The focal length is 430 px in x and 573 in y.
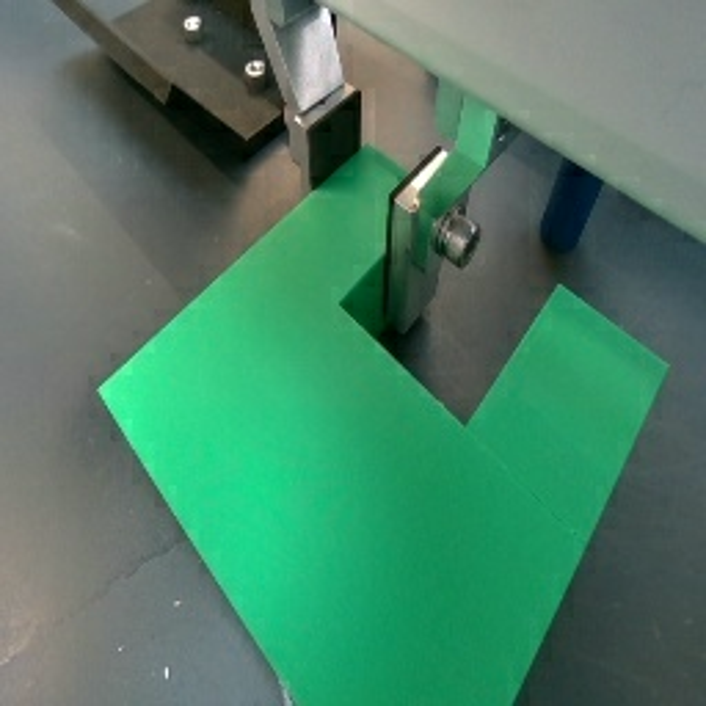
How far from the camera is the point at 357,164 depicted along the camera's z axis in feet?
0.463

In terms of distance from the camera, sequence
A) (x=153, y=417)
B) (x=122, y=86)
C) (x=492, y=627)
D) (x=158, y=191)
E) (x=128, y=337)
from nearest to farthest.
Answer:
(x=492, y=627) < (x=153, y=417) < (x=128, y=337) < (x=158, y=191) < (x=122, y=86)

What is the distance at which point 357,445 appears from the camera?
98 millimetres

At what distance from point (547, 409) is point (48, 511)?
13.8 centimetres

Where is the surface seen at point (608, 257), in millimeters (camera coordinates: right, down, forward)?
(100, -27, 162)

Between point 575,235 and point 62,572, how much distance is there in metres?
0.184

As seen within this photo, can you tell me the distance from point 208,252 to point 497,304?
0.360 ft

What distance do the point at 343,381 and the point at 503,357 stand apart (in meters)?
0.066

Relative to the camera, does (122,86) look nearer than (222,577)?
No

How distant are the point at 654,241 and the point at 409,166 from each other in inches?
3.89

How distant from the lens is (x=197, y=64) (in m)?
0.213

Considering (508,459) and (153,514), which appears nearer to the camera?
(508,459)

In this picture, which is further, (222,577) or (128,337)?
(128,337)

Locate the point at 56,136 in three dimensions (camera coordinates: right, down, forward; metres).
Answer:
(-0.137, -0.077, 0.201)

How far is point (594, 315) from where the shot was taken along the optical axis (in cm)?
11.2

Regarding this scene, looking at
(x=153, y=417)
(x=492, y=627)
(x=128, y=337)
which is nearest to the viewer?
(x=492, y=627)

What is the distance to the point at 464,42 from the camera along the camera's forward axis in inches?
2.66

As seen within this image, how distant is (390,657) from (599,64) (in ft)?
0.260

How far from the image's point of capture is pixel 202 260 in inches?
6.50

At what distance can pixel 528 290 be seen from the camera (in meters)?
0.156

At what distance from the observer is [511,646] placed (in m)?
0.080

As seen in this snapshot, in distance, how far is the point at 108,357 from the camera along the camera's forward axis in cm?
14.6

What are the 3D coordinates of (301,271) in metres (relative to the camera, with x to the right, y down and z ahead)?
(-0.012, -0.017, 0.121)
